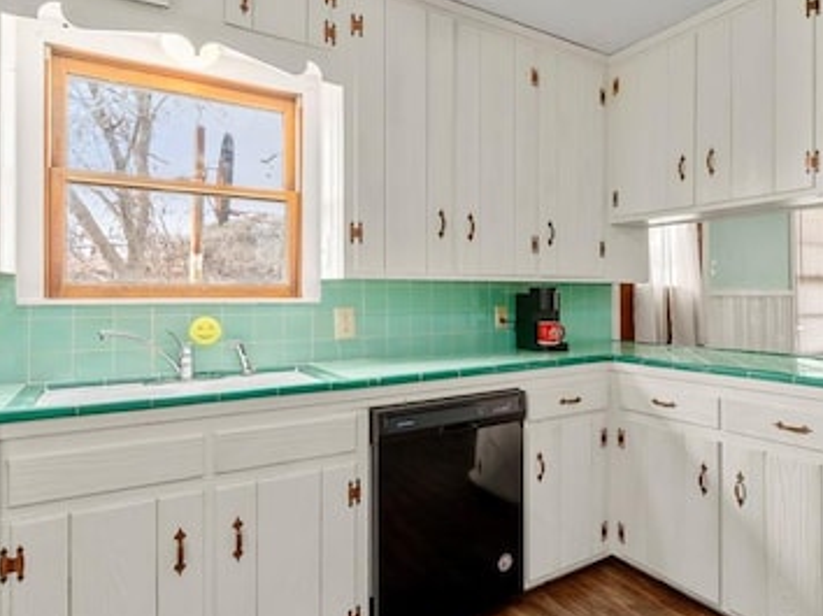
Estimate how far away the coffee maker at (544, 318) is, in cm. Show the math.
Edges: (540, 286), (540, 351)
Real size ≈ 32.6 cm
Size in the image = 351 − 286 = 65 px
Focal length ≈ 590 px
Distance from the camera = focal length × real size / size in the image = 590 × 32.6 / 65 = 295.9 cm
